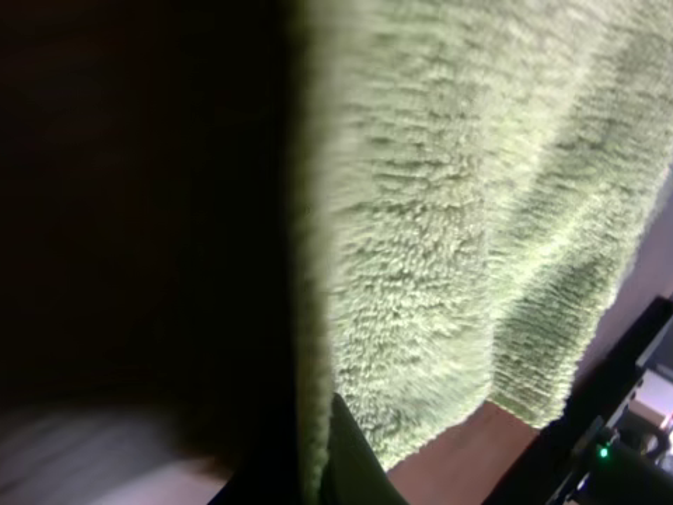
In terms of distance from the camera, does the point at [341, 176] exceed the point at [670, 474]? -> nope
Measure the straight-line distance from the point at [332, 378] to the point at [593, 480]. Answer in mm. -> 376 mm
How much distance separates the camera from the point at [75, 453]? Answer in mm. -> 64 mm
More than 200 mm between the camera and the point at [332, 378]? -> nope
